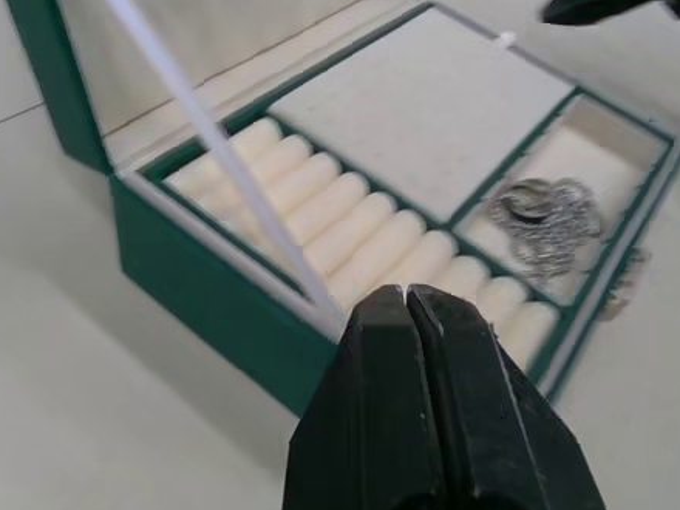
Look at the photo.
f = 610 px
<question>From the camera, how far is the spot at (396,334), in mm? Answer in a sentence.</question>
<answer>The estimated depth of the spot at (396,334) from the camera is 75 mm.</answer>
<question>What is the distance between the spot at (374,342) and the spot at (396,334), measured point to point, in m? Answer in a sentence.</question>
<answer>Measured in 3D, the distance from the spot at (374,342) to the spot at (396,334) is 0.003 m.</answer>
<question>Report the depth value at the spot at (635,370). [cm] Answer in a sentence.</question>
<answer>The z-distance from the camera to the spot at (635,370) is 29.2 cm.</answer>
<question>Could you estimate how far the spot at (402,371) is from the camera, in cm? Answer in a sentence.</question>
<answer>Seen from the camera, the spot at (402,371) lies at a depth of 6.9 cm.</answer>
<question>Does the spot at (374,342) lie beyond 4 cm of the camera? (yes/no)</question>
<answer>yes</answer>
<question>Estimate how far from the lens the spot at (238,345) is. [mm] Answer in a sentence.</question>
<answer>Measured from the camera, the spot at (238,345) is 234 mm away.</answer>
